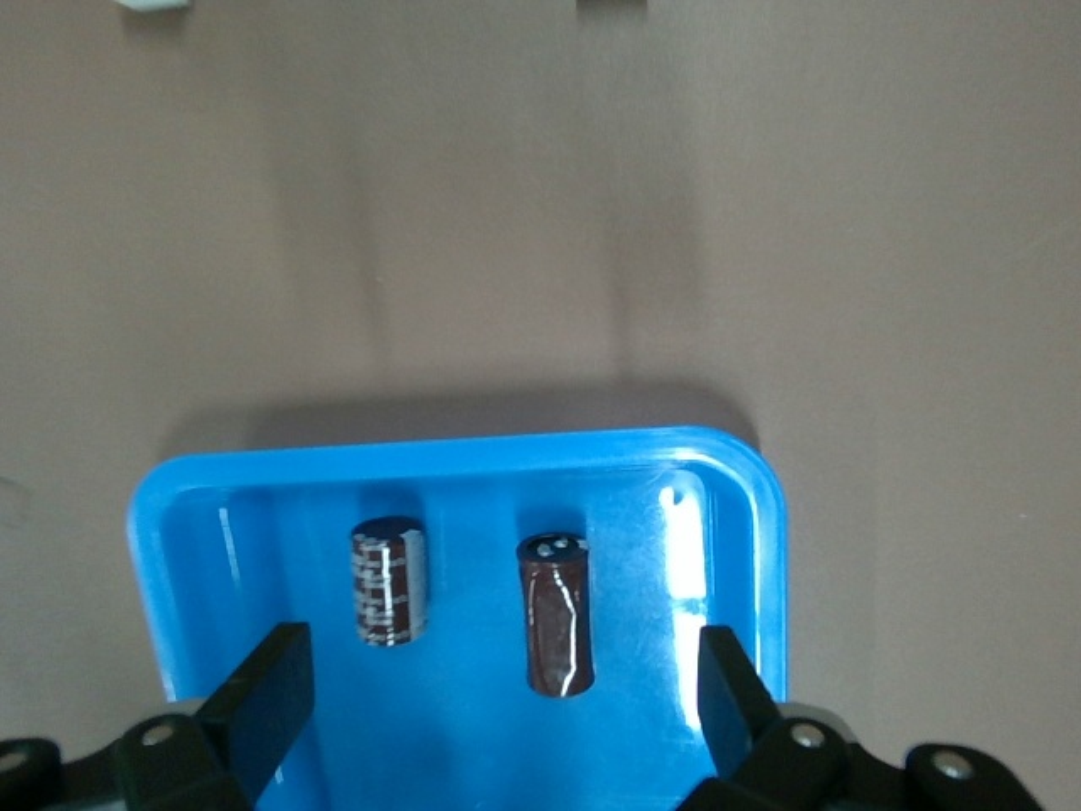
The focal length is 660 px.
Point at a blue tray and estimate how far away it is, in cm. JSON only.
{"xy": [433, 722], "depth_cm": 30.7}
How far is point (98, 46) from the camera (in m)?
0.26
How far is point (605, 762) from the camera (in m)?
0.30
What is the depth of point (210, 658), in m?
0.29
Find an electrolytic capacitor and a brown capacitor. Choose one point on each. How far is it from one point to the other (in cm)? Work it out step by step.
Electrolytic capacitor: pixel (389, 544), depth: about 25.9 cm
Brown capacitor: pixel (553, 561), depth: about 25.0 cm
Offset across the image: about 6.5 cm
Depth offset = 25.9 - 25.0 = 0.9 cm
Distance = sqrt(offset across the image^2 + depth offset^2) = sqrt(6.5^2 + 0.9^2) = 6.6 cm
